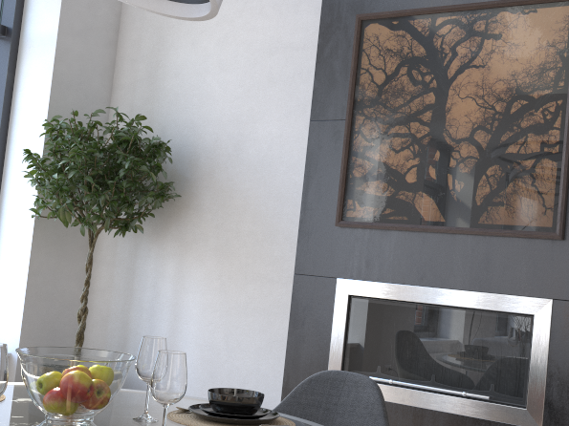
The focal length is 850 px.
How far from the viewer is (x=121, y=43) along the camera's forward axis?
537 cm

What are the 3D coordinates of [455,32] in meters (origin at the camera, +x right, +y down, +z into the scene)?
(0.74, -0.78, 3.63)

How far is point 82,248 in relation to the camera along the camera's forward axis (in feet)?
17.2

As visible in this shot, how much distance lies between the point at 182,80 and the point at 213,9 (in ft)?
9.58

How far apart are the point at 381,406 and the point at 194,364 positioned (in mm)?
2224

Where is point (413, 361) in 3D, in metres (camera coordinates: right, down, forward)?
(0.55, 0.64, 3.59)

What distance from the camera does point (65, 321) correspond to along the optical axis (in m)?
5.15

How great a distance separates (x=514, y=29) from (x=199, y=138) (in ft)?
6.72

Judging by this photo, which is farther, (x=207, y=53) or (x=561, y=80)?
(x=207, y=53)

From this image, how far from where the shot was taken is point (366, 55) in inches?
153

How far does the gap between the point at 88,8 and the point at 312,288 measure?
2.41 meters

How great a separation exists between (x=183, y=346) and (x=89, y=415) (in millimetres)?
2775

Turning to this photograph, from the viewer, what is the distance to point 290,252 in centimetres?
443

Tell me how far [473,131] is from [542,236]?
1.79 ft

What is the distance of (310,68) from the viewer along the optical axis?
4492 mm

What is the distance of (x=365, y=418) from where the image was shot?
2.67m

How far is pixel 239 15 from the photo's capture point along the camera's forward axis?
4828mm

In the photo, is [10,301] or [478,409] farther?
[10,301]

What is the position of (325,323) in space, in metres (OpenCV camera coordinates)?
(0.19, 0.50, 3.86)

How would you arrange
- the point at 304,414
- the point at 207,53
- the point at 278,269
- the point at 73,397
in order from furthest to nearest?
the point at 207,53, the point at 278,269, the point at 304,414, the point at 73,397

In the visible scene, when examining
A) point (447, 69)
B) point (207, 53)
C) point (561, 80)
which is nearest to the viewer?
point (561, 80)

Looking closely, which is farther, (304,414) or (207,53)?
(207,53)

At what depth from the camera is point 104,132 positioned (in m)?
4.83
